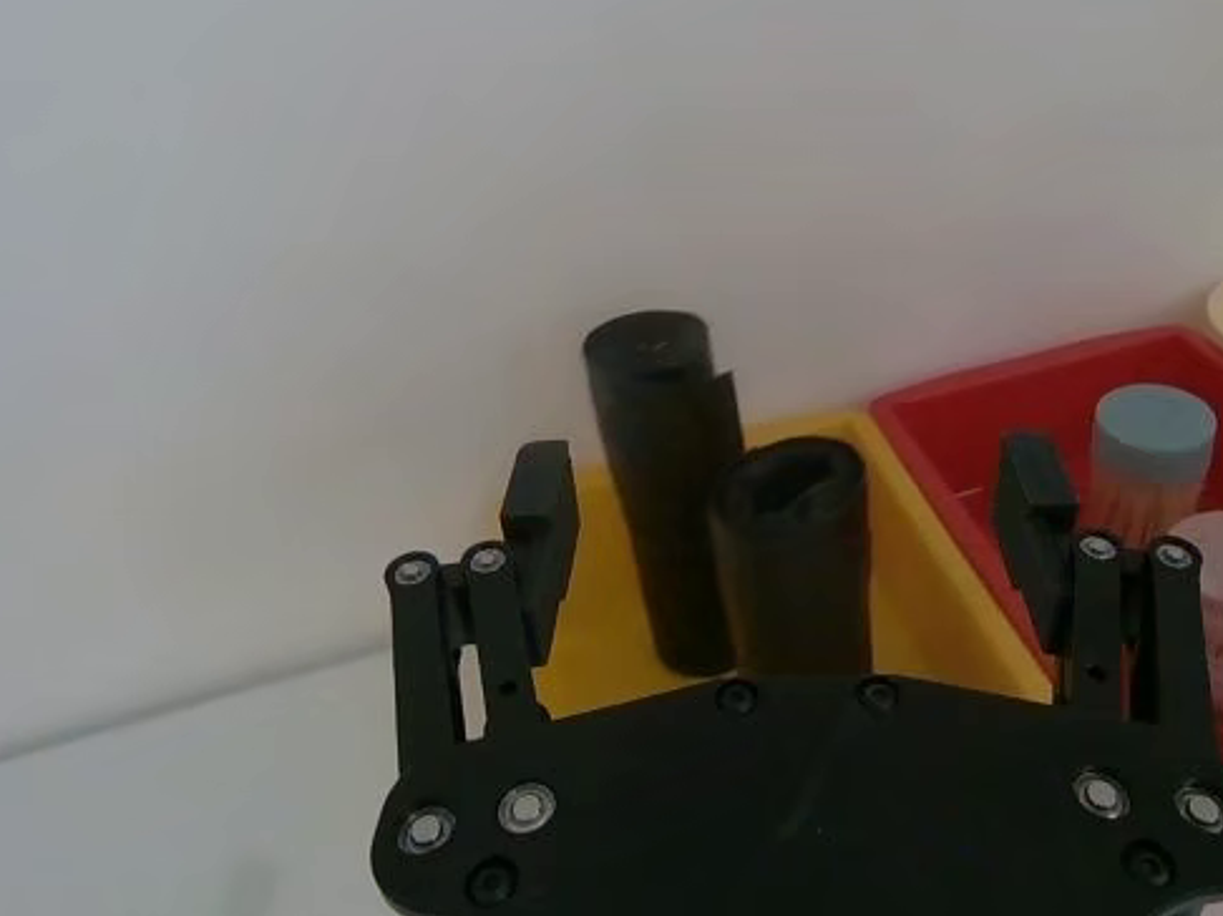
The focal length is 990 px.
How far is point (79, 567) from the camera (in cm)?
37.2
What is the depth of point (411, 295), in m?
0.383
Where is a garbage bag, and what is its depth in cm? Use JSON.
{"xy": [798, 564], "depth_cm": 27.8}
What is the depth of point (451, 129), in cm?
36.4
